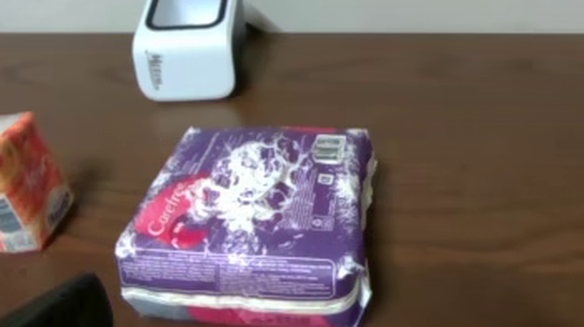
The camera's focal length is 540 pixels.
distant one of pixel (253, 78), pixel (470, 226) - pixel (253, 78)
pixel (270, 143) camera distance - 12.7 inches
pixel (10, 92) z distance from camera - 22.0 inches
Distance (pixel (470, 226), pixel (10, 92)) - 18.0 inches
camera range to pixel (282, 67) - 21.5 inches
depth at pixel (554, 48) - 20.3 inches
